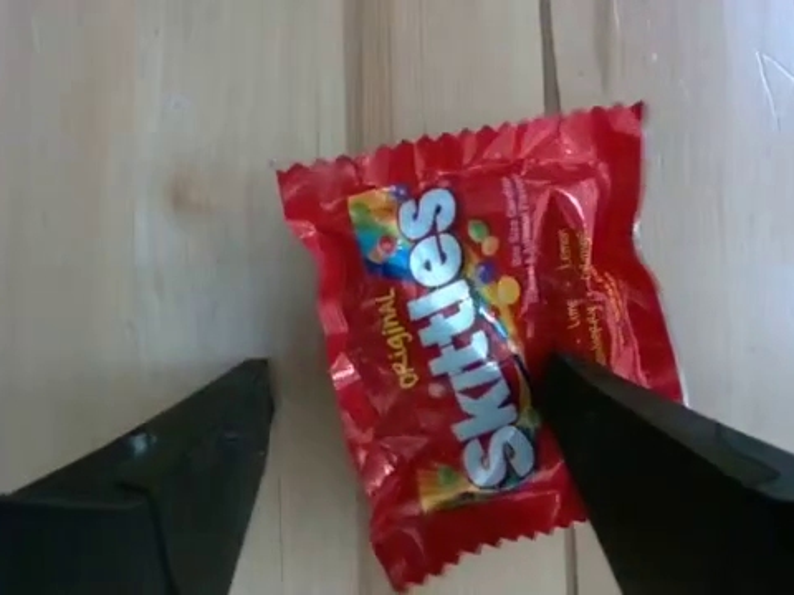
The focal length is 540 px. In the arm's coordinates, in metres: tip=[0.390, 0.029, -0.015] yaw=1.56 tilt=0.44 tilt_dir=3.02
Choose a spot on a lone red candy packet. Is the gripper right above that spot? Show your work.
Lone red candy packet: pixel (467, 323)
Where the gripper would land: (424, 385)
Gap right in the image: about 0.004 m
Gap up in the image: about 0.012 m
Image right, in the arm's axes = (cos(yaw), sin(yaw)) = (cos(1.56), sin(1.56)) = (0.011, 1.000)
Image up, in the arm's axes = (-sin(yaw), cos(yaw)) = (-1.000, 0.011)
Move = gap right * image right + gap up * image up = 0.004 * (0.011, 1.000) + 0.012 * (-1.000, 0.011) = (-0.012, 0.004) m
Goal = tip + move = (0.390, 0.029) + (-0.012, 0.004) = (0.378, 0.033) m
Length of the move = sqrt((-0.012)^2 + 0.004^2) = 0.013 m
Lined up (within 0.02 m)? 0.013 < 0.02, so yes
